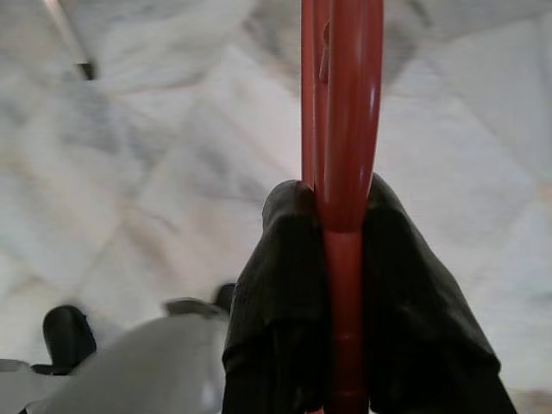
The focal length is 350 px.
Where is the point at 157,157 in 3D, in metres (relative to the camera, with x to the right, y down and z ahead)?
(-0.222, -0.084, 0.650)

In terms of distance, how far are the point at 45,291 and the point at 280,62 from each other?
61.0 cm

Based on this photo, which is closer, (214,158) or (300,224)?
(300,224)

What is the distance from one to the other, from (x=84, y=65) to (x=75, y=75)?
0.155 ft

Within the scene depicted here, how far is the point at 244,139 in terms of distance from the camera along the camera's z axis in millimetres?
648

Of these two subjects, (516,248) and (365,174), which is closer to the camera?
(365,174)

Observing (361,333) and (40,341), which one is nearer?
(361,333)

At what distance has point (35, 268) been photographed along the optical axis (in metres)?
0.636

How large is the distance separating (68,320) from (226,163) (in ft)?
1.265

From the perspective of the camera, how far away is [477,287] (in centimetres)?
61.8

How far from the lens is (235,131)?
650 millimetres

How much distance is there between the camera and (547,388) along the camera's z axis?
613mm

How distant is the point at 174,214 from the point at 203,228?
0.060m

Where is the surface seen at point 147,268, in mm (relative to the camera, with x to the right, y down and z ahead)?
(-233, 121, 630)

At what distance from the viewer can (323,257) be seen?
0.199 ft

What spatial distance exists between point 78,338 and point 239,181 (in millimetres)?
385

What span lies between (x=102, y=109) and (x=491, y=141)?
0.742 meters

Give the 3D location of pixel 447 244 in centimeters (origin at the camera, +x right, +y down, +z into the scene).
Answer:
(30.9, 7.6, 62.5)

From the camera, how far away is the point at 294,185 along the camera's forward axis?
81mm

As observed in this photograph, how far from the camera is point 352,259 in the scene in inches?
2.47

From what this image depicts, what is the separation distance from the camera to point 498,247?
625 millimetres
